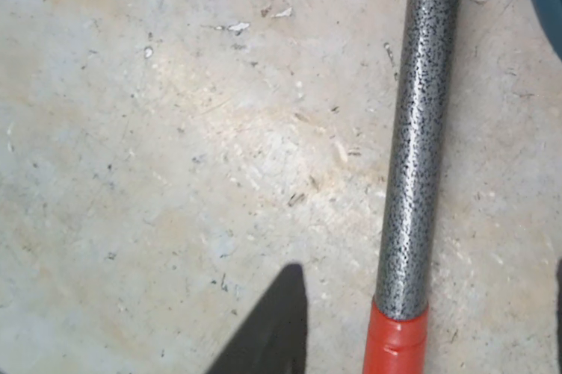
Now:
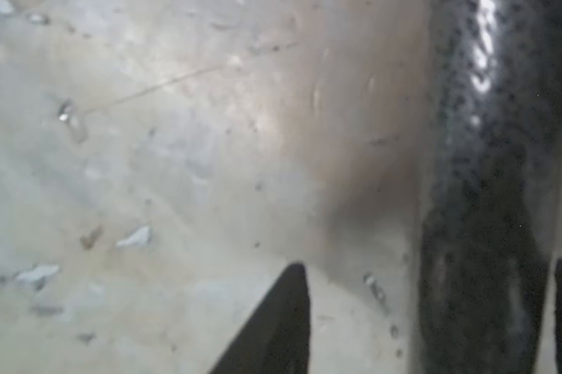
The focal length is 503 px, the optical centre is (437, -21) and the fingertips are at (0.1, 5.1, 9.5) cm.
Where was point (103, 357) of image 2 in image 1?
[259, 75]
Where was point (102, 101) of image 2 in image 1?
out of view
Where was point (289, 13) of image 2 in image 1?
out of view
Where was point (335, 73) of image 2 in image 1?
out of view
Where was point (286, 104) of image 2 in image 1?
out of view
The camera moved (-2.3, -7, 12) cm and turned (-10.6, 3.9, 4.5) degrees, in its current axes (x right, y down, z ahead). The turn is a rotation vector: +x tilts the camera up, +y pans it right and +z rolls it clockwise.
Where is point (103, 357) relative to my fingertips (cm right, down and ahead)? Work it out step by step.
In image 1: (259, 75)
Lens distortion: small
With the camera's turn undone = (259, 75) rotated by (10.6, -3.9, -4.5) degrees = (228, -3)
Shift in y = -3 - 357 = -360 px
Pixels from centre = -3 - (-21) = 18 px
Depth = (focal length * move down - pixels from centre * move ahead) / shift = (503 * (-7) - 18 * 12) / (-360) = (-3521 - 216) / (-360) = -3737 / (-360) = 10.4 cm
Right of the camera: about -6.9 cm
Down from the camera: about 7.3 cm
Offset = (right, down, depth) - fingertips = (-6.9, 7.3, 10.4) - (0.1, 5.1, 9.5) = (-7.0, 2.2, 0.9) cm
Between the fingers? no
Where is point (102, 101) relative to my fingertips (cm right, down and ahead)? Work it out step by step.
In image 1: out of view, so can't triangulate
Depth by eye: about 9.5 cm
Right of the camera: about -6.3 cm
Down from the camera: about 2.1 cm
Offset = (right, down, depth) - fingertips = (-6.3, 2.1, 9.5) - (0.1, 5.1, 9.5) = (-6.4, -3.0, 0.0) cm
Between the fingers? no
